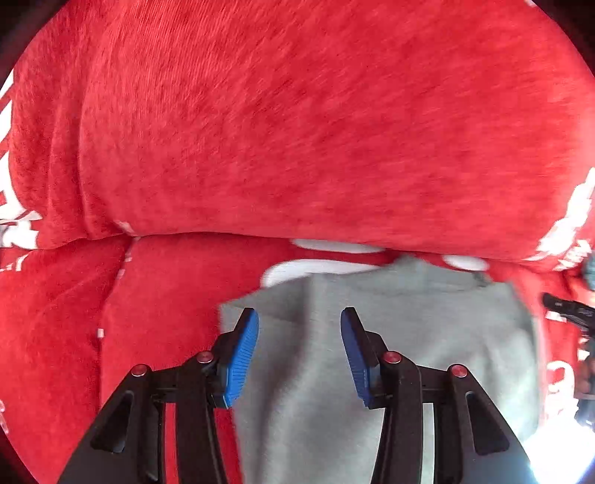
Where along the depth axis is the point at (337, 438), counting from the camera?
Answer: Approximately 12.3 centimeters.
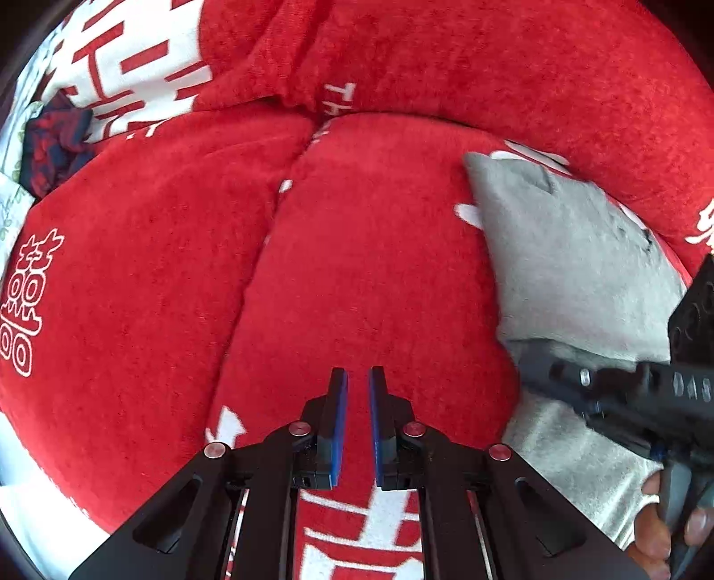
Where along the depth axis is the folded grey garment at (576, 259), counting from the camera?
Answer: Approximately 16.3 centimeters.
